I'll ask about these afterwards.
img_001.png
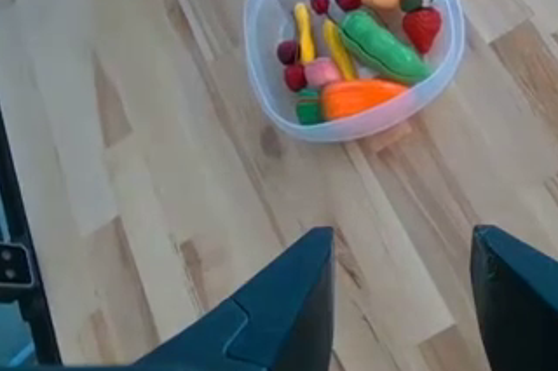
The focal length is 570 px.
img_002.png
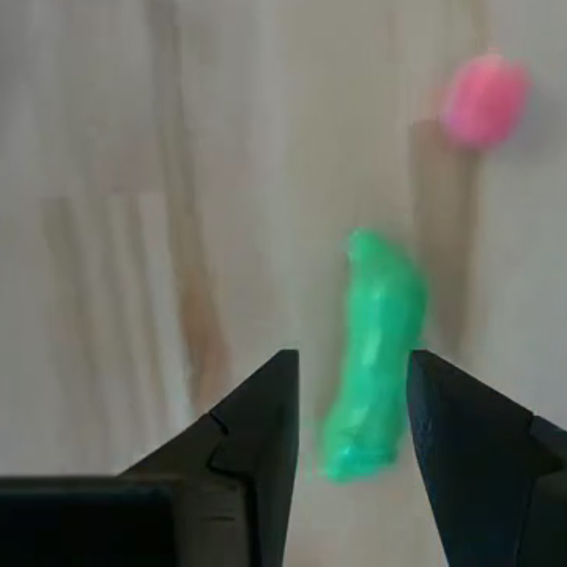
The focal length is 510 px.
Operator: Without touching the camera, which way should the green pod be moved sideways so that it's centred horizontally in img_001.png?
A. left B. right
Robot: A.
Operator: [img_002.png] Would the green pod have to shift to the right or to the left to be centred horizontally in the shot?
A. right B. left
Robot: B.
